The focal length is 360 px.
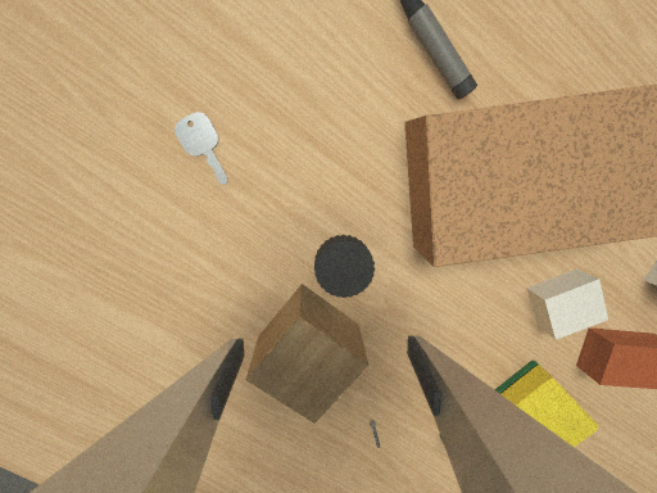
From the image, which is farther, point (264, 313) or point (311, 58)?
point (264, 313)

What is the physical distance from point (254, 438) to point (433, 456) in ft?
0.494

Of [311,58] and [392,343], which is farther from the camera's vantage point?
[392,343]

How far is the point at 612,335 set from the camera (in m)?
0.264

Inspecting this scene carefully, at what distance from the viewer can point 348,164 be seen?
234mm

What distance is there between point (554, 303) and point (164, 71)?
0.964 ft

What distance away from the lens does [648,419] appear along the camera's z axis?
0.983 feet

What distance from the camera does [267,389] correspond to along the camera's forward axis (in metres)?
0.216

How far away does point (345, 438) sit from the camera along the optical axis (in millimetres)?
292

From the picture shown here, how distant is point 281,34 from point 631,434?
16.38 inches

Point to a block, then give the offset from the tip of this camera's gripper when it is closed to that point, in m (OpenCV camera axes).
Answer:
(567, 303), offset (0.165, 0.001, 0.107)

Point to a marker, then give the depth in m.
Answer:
[439,48], 0.206 m

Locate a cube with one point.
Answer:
(308, 354)

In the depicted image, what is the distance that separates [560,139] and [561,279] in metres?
0.114

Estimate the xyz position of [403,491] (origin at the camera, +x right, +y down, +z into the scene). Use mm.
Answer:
(65, 213, 310)

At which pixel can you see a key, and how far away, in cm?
(200, 140), 22.3 cm

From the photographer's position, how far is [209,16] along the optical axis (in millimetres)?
208

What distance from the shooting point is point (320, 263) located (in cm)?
23.4

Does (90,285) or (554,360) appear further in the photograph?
(554,360)

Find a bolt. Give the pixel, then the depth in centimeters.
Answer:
(375, 433), 28.8 centimeters

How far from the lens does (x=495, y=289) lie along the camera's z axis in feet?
0.860

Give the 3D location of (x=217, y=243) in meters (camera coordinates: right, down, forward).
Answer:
(-0.076, -0.002, 0.245)

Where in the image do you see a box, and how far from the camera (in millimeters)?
(534, 176), 194 millimeters
